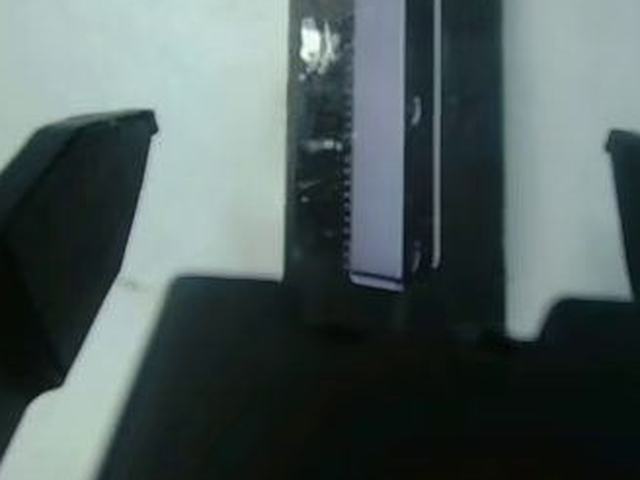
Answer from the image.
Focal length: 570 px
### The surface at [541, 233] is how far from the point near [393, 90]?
~2.5 inches

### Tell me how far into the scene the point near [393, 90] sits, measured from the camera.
~5.7 inches

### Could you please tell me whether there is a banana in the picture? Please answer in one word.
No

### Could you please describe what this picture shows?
A slightly blurry close-up shows black gripper parts at the edges and a long, pale lavender strip set against a dark object, with a whitish surface behind.

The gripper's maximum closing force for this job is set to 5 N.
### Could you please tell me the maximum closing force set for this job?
The maximum closing force is set to 5 N.

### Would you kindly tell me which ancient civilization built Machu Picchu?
The Inca

